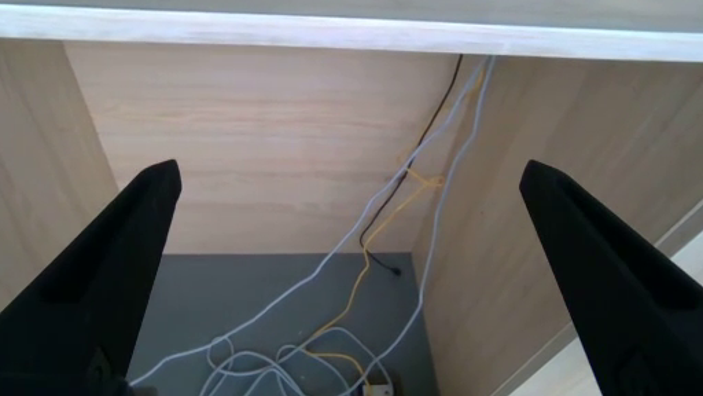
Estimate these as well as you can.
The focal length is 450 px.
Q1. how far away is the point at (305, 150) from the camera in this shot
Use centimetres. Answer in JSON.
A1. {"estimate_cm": 102.0}

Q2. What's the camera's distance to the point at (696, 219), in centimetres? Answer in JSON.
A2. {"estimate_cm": 45.4}

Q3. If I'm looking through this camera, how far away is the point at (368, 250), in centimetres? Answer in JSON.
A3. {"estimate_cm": 132.0}

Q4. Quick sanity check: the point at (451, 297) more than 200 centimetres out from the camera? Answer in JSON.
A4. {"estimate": false}

